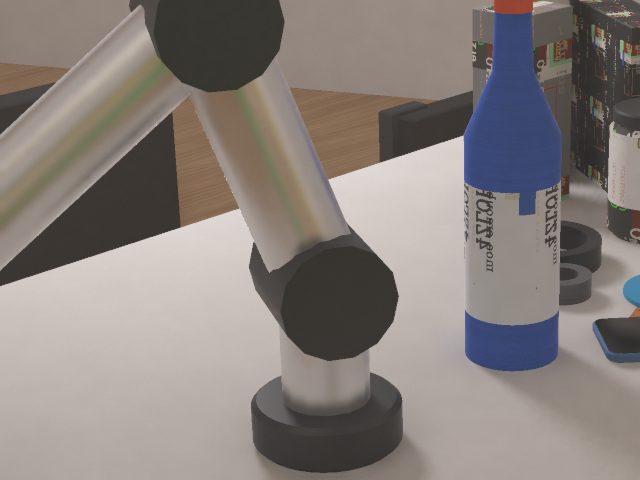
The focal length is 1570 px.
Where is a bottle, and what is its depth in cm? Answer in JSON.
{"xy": [512, 207], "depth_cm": 120.8}
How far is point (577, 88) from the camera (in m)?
1.71
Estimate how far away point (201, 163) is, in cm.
398.9
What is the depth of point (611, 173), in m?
1.52
